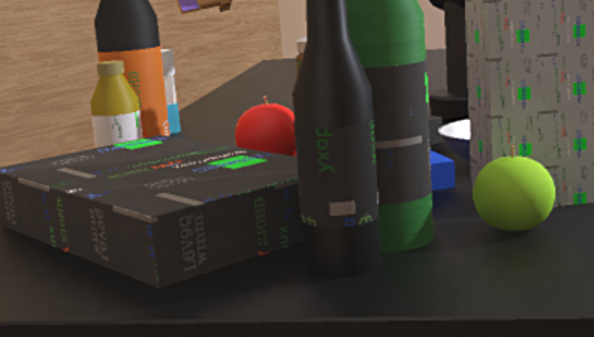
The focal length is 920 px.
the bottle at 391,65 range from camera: 0.71 m
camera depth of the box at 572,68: 0.81 m
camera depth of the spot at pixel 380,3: 0.71 m
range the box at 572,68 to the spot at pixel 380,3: 0.21 m
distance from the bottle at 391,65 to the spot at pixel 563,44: 0.19 m
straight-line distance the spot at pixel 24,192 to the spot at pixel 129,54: 0.28 m
